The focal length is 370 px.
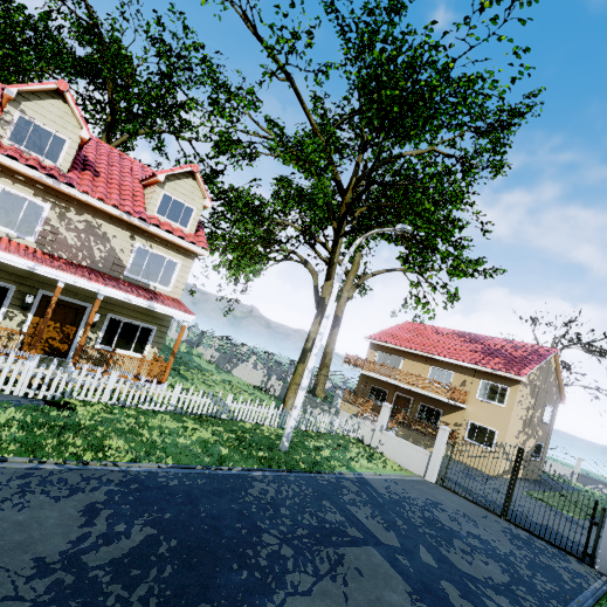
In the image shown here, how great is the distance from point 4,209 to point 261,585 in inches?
534

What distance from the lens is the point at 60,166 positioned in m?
13.2

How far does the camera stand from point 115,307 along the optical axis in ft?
48.8

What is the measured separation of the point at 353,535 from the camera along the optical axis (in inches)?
345

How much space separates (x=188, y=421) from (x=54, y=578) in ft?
27.4

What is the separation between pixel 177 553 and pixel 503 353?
27.7 meters

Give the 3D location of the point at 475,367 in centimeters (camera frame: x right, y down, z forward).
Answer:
(1229, 463, 2652)

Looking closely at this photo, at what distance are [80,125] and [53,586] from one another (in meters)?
14.1

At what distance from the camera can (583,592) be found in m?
9.96

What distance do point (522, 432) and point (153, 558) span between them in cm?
2763

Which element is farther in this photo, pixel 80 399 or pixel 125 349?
pixel 125 349

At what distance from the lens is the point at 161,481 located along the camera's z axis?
8314 millimetres

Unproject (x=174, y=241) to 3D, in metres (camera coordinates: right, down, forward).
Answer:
(-5.31, -2.54, 15.59)

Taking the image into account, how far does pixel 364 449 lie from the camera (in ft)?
60.2

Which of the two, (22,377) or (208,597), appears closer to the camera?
(208,597)

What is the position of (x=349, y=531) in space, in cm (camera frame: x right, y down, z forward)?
(110, 548, 886)

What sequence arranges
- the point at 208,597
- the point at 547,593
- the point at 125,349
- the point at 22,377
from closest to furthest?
the point at 208,597, the point at 547,593, the point at 22,377, the point at 125,349

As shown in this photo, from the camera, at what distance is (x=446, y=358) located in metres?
28.3

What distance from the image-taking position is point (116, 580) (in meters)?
5.02

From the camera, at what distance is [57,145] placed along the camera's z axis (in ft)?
43.2

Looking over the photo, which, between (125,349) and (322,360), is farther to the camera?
(322,360)

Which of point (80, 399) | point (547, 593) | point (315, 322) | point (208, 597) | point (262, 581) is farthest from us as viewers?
point (315, 322)

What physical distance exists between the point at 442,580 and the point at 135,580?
21.2 ft
